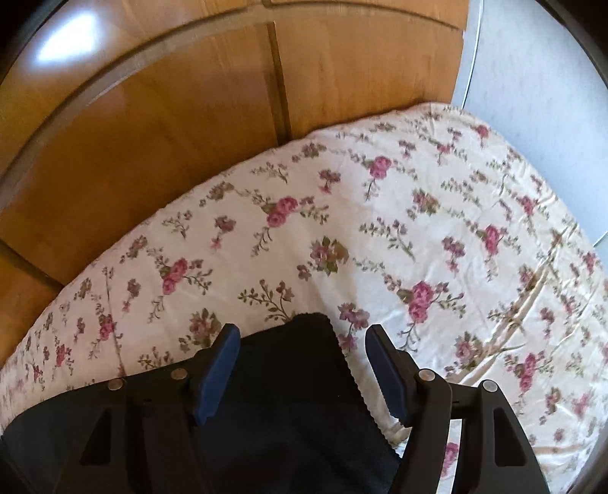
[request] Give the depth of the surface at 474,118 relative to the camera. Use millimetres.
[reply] 220
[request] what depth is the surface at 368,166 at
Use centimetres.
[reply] 19.5
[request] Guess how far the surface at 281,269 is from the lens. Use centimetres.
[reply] 15.7
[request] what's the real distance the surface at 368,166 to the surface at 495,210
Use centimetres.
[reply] 13.4
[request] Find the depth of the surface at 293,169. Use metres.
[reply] 0.201
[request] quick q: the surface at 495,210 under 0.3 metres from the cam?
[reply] Yes.
